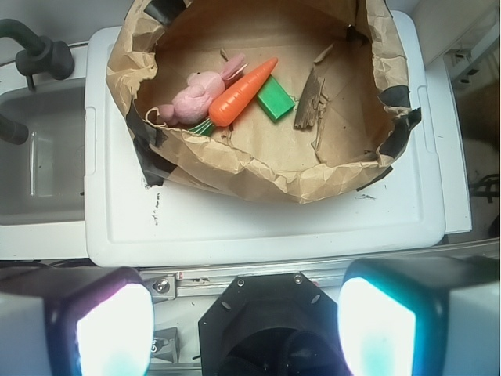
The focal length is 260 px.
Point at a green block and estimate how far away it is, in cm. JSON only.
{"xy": [275, 101], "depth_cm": 28.7}
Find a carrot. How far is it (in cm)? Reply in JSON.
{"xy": [243, 92], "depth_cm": 27.5}
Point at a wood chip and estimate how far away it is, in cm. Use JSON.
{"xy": [310, 101], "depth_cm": 28.3}
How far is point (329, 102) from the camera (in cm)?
29.5
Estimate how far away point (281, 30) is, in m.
0.29
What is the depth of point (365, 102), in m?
0.29
